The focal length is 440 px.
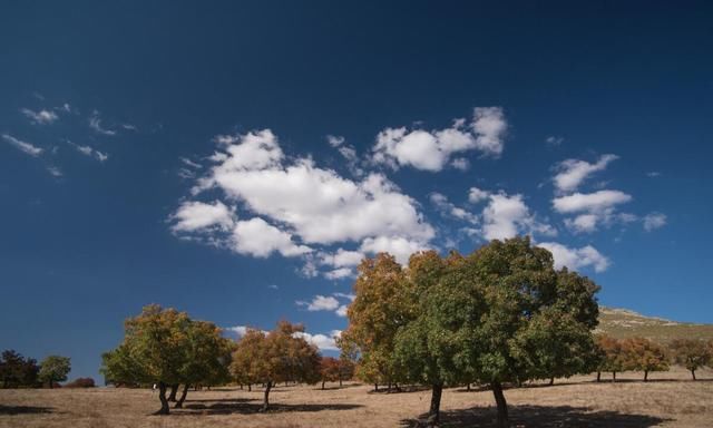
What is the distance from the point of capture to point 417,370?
105ft

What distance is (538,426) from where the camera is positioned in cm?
3466

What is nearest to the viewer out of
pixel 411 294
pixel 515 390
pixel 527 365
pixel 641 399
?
pixel 527 365

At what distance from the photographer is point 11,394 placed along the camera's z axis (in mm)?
62656

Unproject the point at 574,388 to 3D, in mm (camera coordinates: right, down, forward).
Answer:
(33118, 26511, 67375)

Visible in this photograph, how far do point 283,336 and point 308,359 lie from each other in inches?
173

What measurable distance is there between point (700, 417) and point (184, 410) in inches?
1992

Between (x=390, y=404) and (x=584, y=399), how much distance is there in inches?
948

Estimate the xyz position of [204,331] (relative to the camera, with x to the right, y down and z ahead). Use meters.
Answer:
(-18.31, 14.15, 53.34)

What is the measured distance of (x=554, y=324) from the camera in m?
27.5

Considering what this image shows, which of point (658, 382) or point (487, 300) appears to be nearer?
point (487, 300)

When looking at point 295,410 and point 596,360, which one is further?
point 295,410

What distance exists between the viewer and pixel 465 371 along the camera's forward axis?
28.6 m

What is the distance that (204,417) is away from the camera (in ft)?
144

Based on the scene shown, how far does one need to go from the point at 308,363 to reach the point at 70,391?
51822 millimetres

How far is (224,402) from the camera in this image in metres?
67.1

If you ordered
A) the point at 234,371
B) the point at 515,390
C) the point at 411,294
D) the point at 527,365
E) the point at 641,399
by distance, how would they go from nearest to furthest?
the point at 527,365 < the point at 411,294 < the point at 641,399 < the point at 234,371 < the point at 515,390

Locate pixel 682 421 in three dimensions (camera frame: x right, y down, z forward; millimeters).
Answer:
(23993, 15298, 32625)

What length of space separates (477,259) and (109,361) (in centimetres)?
4686

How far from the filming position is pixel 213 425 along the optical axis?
123 feet

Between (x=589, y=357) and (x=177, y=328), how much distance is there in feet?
138

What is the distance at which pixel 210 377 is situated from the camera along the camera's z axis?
176ft

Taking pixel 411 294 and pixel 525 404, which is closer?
pixel 411 294
